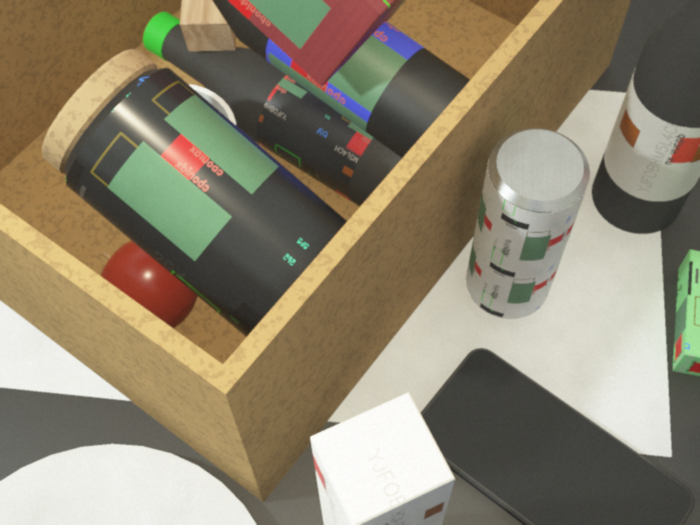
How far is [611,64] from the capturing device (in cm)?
70.2

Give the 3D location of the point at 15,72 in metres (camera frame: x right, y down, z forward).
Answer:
(-0.217, -0.123, 0.620)

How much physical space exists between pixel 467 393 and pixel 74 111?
0.275 m

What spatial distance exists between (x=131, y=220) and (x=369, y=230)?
0.396 ft

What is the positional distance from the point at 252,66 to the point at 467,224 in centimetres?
17.4

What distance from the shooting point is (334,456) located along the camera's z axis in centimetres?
35.8

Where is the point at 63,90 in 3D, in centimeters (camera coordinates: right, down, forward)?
(-20.0, -12.0, 66.9)

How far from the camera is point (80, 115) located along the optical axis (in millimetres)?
460

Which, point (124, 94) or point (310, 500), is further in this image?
point (310, 500)

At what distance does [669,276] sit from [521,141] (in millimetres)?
176

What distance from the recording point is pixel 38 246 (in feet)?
1.431

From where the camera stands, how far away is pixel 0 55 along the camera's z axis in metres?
0.601

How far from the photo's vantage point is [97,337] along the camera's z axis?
49.0cm

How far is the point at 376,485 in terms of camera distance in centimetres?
35.2

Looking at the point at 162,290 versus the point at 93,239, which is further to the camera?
the point at 93,239

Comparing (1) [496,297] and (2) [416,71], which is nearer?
(2) [416,71]

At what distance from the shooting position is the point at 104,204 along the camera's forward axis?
47.5cm
